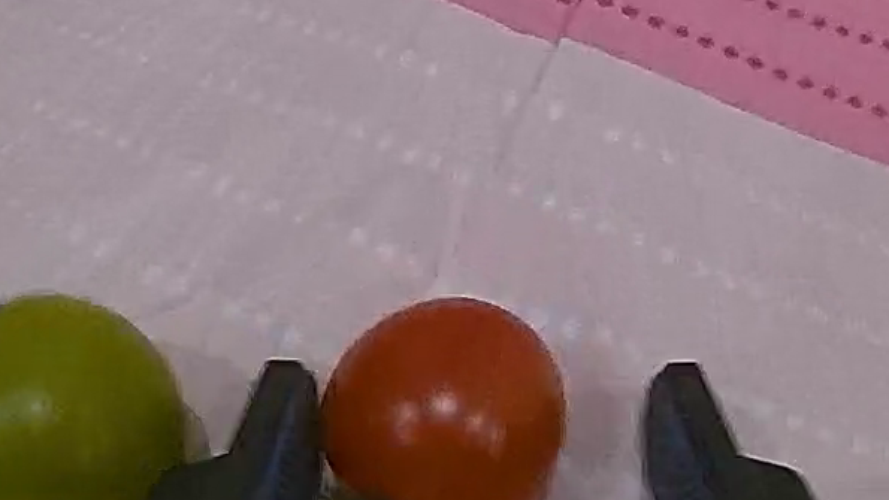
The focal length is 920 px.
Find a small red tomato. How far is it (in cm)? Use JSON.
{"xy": [444, 433], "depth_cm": 10.4}
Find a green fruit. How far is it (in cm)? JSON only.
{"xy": [44, 445], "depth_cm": 9.5}
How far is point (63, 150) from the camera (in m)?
0.157
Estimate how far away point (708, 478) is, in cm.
9.1
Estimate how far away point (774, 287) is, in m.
0.144
